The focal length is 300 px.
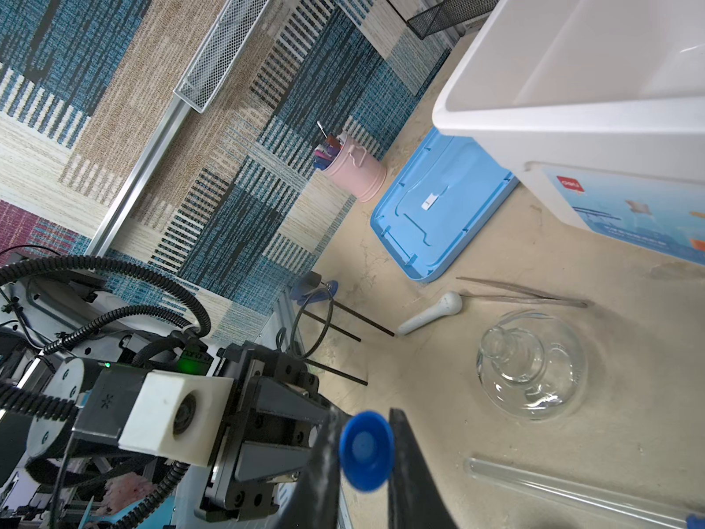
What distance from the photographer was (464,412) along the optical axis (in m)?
0.290

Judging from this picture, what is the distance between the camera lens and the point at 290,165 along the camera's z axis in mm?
717

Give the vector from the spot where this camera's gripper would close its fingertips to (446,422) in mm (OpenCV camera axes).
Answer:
(92, 101, 205)

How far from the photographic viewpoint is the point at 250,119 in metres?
0.658

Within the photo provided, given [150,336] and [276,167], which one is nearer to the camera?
[150,336]

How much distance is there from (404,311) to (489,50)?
0.959 ft

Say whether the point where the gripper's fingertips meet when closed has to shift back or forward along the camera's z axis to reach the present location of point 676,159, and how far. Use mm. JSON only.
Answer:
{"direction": "forward", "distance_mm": 25}

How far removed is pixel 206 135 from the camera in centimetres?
64.6

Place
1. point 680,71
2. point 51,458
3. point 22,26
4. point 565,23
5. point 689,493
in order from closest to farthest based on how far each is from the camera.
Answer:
point 689,493, point 51,458, point 565,23, point 680,71, point 22,26

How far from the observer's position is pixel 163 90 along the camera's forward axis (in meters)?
0.595

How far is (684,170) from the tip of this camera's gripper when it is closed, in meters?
0.167

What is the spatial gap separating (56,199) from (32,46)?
244 mm

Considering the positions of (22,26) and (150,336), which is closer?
(150,336)

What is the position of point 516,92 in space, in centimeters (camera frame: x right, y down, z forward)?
(13.7, -13.4, 24.0)

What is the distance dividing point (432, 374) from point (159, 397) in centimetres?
27.1

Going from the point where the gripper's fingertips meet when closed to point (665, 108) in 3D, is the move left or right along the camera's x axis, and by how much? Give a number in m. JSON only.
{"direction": "right", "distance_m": 0.107}

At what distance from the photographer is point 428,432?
1.022ft

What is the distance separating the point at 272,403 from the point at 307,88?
2.148ft

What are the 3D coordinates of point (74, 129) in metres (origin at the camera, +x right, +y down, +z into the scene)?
(-0.520, -0.238, 0.579)

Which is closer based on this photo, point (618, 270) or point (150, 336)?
point (618, 270)

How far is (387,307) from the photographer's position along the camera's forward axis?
1.483 ft

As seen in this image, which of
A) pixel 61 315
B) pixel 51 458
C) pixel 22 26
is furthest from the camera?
pixel 22 26

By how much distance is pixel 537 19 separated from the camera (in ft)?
0.741

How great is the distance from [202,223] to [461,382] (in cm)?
64.5

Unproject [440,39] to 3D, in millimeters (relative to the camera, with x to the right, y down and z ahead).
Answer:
(207, -493, 684)

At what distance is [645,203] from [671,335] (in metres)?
0.101

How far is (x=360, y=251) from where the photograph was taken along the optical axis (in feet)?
1.947
